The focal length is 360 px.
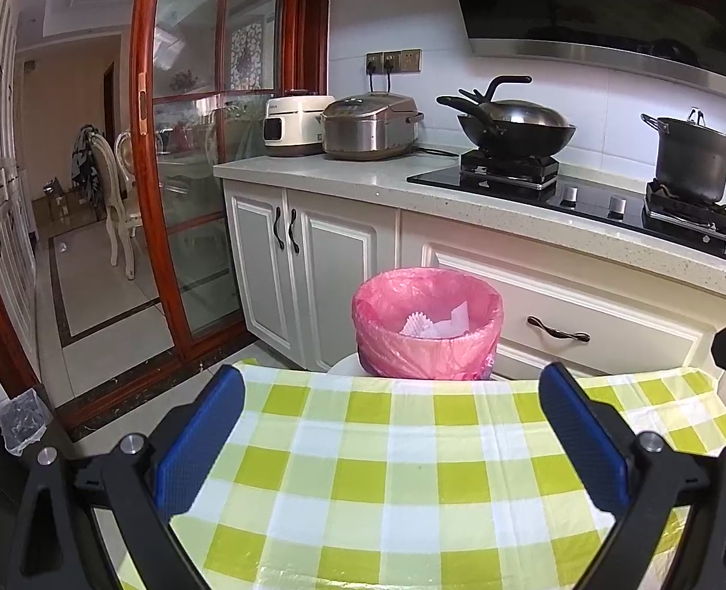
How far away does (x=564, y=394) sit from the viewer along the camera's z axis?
91 millimetres

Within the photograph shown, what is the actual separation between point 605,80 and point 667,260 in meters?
0.725

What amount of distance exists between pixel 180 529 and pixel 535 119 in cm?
95.2

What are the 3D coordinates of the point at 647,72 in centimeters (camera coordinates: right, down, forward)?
(78.3, -60.9, 60.5)

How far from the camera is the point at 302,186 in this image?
872 millimetres

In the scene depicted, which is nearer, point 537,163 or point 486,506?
point 486,506

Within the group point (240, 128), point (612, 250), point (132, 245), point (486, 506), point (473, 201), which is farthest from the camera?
point (132, 245)

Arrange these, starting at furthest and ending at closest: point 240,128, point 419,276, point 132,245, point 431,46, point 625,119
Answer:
point 132,245 > point 240,128 > point 431,46 > point 625,119 > point 419,276

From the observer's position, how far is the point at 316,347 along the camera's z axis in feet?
3.847

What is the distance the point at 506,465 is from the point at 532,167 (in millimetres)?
629

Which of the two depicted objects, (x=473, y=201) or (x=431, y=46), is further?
(x=431, y=46)

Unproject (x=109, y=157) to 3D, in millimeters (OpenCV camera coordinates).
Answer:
(-1681, -839, 1771)

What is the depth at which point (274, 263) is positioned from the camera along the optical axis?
1.129 metres

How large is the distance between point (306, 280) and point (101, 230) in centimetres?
344.8

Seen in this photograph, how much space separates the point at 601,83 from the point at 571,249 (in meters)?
0.695

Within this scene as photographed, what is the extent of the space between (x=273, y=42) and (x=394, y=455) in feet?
5.315

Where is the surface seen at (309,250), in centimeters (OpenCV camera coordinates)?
(-14.9, -12.3, 98.4)

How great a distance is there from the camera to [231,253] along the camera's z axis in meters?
1.385

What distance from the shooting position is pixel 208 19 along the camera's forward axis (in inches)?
38.96

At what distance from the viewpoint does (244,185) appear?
107.3cm

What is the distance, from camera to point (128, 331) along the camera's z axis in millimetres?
1628

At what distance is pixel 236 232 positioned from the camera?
122.4 centimetres
